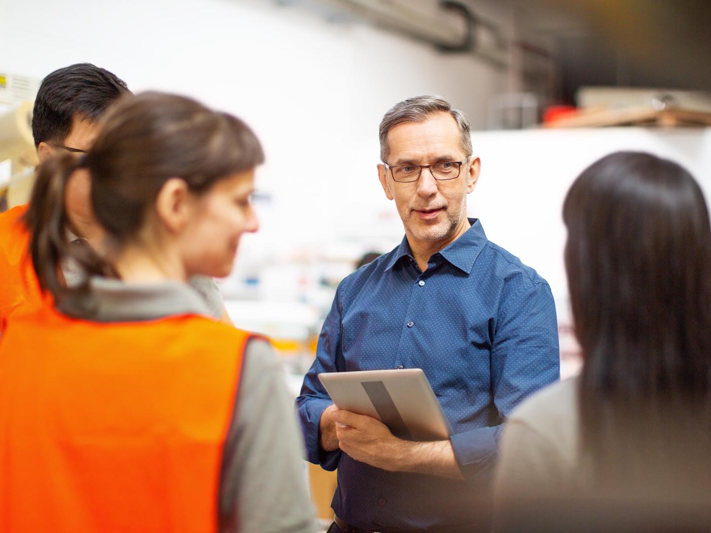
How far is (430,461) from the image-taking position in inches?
54.7

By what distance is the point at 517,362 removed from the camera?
1.40m

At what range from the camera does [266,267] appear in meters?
5.78

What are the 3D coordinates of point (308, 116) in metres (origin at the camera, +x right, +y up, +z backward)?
(-0.39, 1.26, -5.98)

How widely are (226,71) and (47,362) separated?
477 centimetres

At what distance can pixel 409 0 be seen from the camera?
615cm

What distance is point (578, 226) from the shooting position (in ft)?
2.47

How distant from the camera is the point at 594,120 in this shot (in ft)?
15.1

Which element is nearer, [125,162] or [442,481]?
[125,162]

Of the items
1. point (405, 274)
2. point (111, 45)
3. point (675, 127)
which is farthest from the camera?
point (111, 45)

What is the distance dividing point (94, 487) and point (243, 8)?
5117 millimetres

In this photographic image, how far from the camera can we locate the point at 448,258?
1576 millimetres

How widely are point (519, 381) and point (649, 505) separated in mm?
964

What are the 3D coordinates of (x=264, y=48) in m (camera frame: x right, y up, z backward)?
(-0.71, 1.70, -5.55)

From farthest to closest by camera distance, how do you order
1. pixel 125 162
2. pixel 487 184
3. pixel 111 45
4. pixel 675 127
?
1. pixel 487 184
2. pixel 111 45
3. pixel 675 127
4. pixel 125 162

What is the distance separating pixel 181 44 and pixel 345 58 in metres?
1.76

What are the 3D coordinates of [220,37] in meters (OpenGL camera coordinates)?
(-0.97, 1.65, -5.16)

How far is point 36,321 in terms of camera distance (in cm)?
83

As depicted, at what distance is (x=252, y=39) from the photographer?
5425mm

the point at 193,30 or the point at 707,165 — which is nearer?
the point at 707,165

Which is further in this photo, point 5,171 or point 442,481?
point 5,171

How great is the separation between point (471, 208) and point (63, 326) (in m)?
4.70

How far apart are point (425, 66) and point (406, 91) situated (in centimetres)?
31
